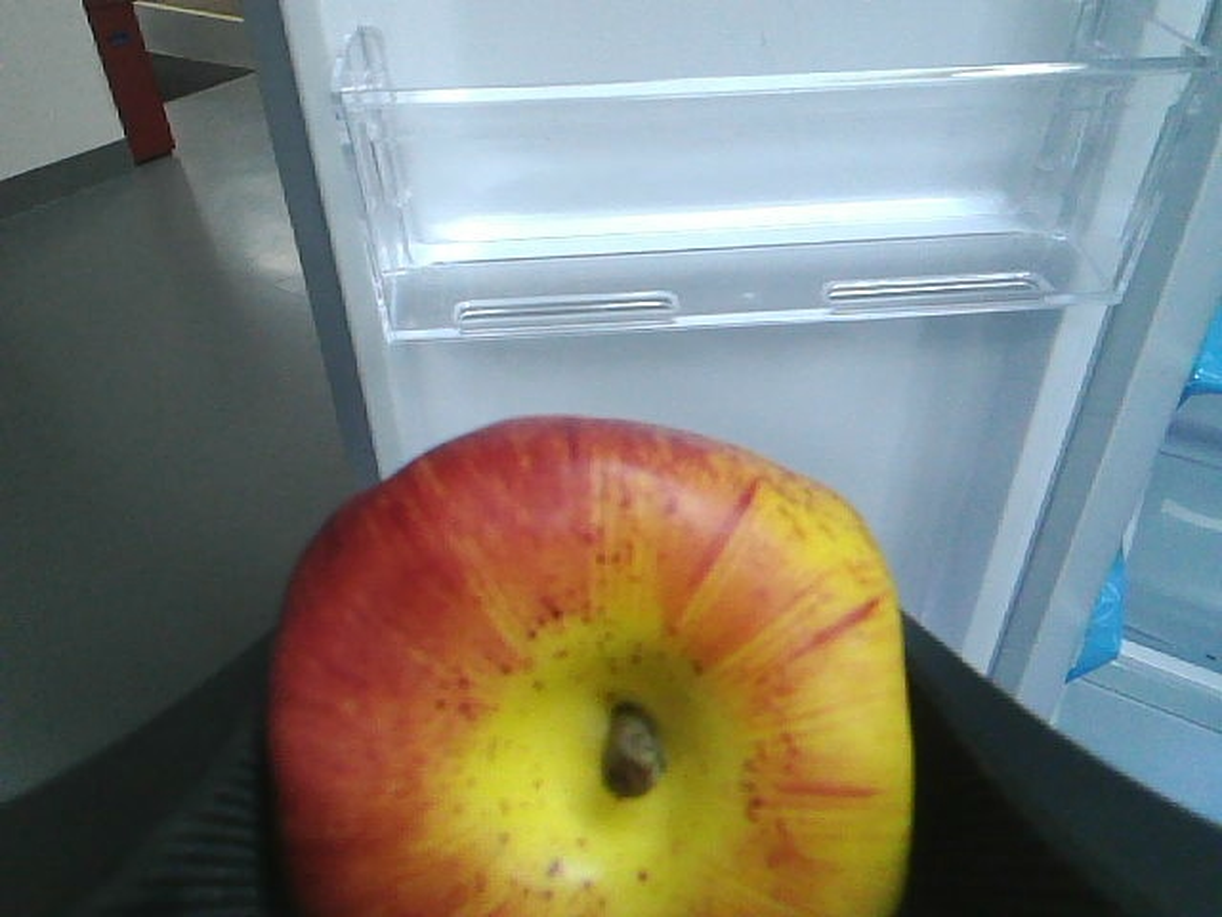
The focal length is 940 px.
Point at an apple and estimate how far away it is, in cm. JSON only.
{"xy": [587, 669], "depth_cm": 8.4}
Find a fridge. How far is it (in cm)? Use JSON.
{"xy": [888, 247], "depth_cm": 39.9}
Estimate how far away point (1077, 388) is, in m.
0.471
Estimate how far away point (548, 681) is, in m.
0.084
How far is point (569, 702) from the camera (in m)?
0.086
